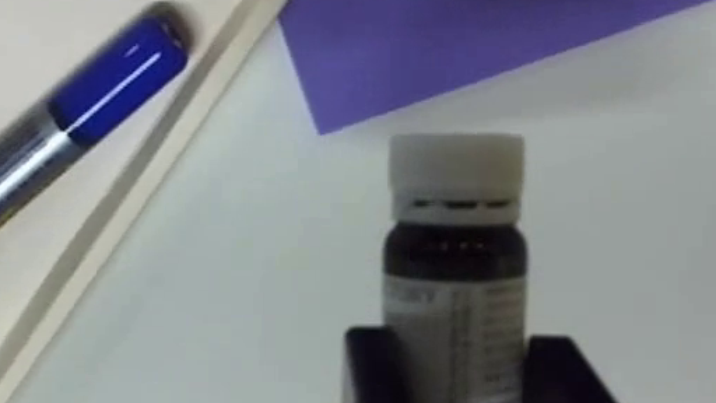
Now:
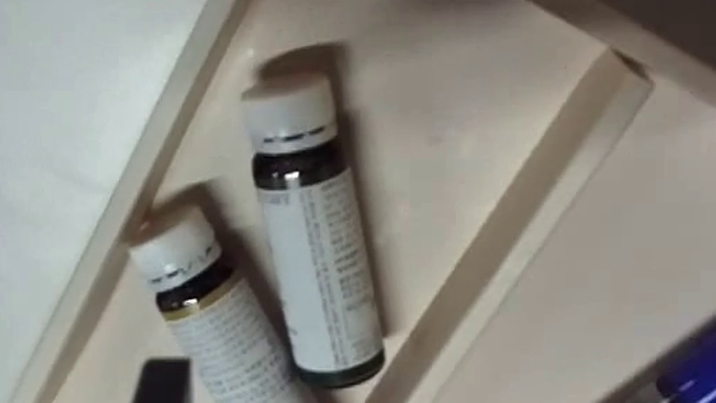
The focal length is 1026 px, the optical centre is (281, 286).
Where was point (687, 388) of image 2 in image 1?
[70, 107]
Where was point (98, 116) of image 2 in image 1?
out of view
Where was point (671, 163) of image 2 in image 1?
out of view
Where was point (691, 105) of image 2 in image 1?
out of view
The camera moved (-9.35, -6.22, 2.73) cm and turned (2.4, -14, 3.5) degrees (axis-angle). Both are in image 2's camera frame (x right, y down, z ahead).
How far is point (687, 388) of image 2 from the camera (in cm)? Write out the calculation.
Match in image 1: (70, 107)
Lens distortion: small
With the camera's turn undone = (70, 107) rotated by (-2.4, 14, -3.5) degrees = (315, 160)
Disparity in x = 315 − 687 = -372 px
Pixels from centre = 315 − 281 = 34 px
Depth = (focal length × move right − pixels from centre × move ahead) ÷ disparity = (1026 × (-9.35) − 34 × 2.73) ÷ (-372) = (-9593.1 − 92.82) ÷ (-372) = -9685.92 ÷ (-372) = 26.0 cm
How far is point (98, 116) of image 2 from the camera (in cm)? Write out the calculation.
Match in image 1: out of view, so can't triangulate
Depth by eye ≈ 26.7 cm
